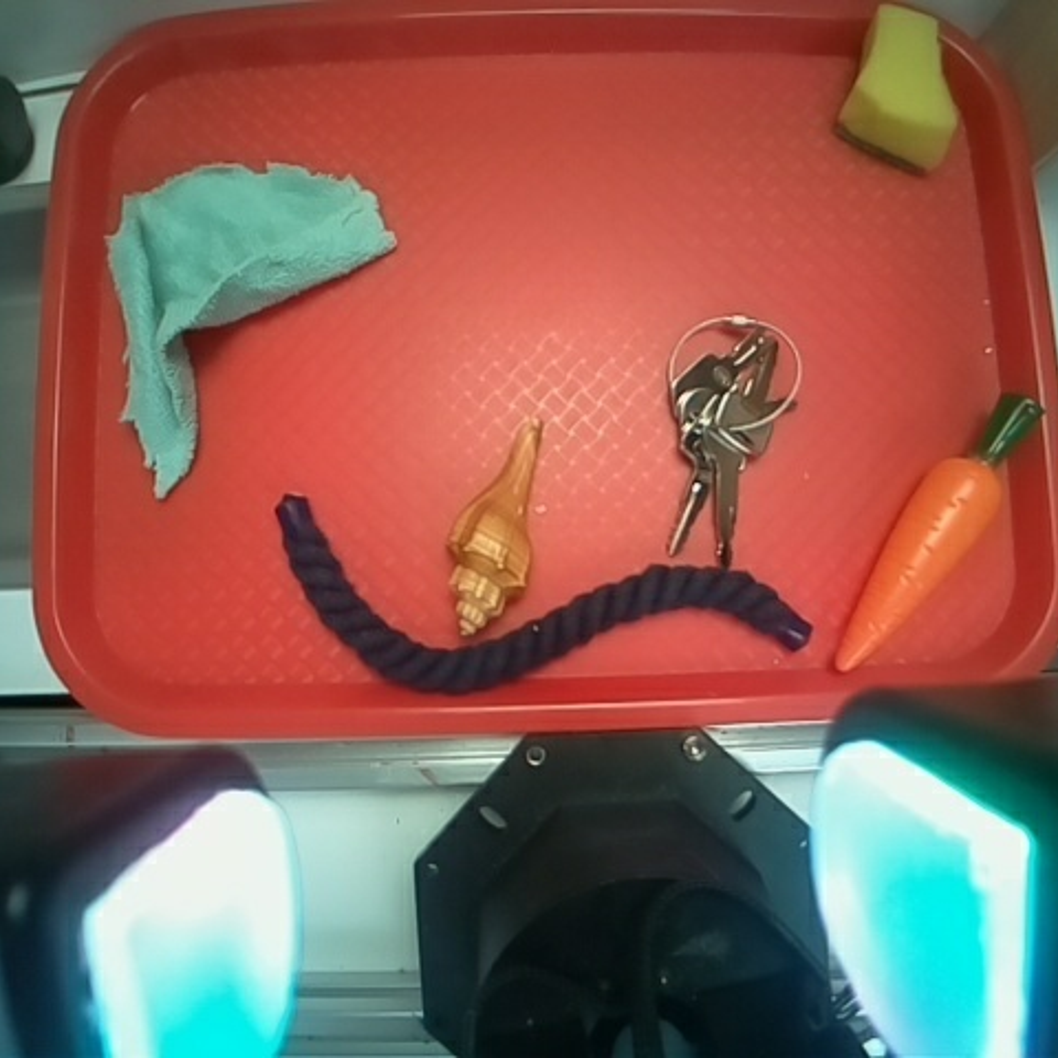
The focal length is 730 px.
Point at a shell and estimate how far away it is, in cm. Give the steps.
Pixel: (492, 549)
Edges: (454, 525), (526, 531)
Size in pixels = √((526 − 454)² + (531 − 525)²) = 72 px
Physical size ≈ 2.7 cm
Depth = focal length × physical size / size in pixels = 730 × 2.7 / 72 = 27.4 cm
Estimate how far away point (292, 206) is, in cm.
28.3
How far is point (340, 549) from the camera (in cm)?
28.1
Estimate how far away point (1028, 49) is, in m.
0.281
